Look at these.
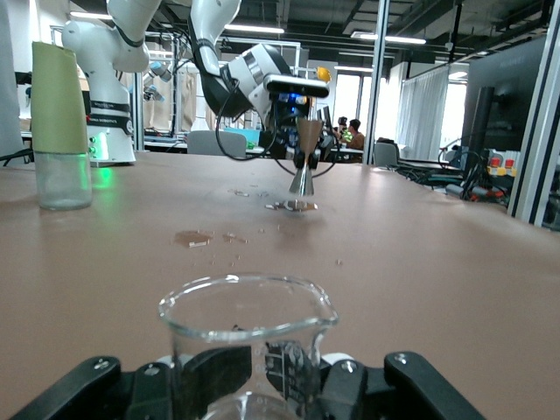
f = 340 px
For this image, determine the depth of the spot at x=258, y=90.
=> 63.7 centimeters.
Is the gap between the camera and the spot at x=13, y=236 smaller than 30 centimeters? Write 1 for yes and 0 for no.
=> 0
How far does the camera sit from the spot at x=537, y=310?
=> 29.2 centimeters.
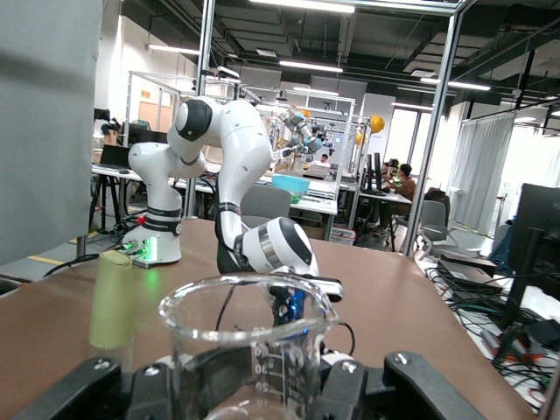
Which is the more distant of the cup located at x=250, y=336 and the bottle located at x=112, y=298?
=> The bottle.
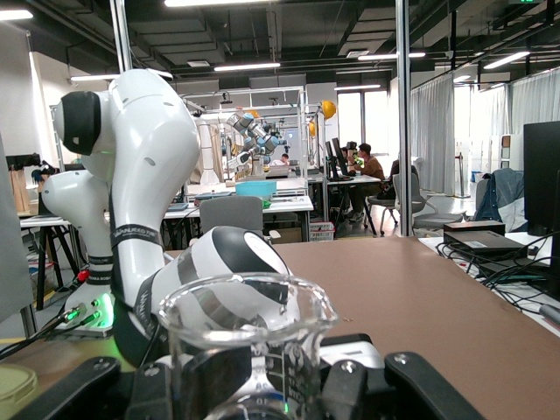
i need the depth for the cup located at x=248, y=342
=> 10.1 centimeters.
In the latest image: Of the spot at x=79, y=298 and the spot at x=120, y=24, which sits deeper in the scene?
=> The spot at x=120, y=24.
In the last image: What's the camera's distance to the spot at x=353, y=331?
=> 76.3 centimeters.
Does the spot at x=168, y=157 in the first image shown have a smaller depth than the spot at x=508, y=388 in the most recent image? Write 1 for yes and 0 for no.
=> 0
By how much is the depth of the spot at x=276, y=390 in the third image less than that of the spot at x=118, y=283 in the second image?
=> 45.0 centimeters.
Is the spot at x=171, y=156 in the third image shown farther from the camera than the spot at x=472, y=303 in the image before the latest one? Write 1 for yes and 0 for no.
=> 0
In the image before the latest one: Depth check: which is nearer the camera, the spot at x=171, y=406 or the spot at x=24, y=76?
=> The spot at x=171, y=406.
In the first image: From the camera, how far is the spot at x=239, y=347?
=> 10.7 centimeters.
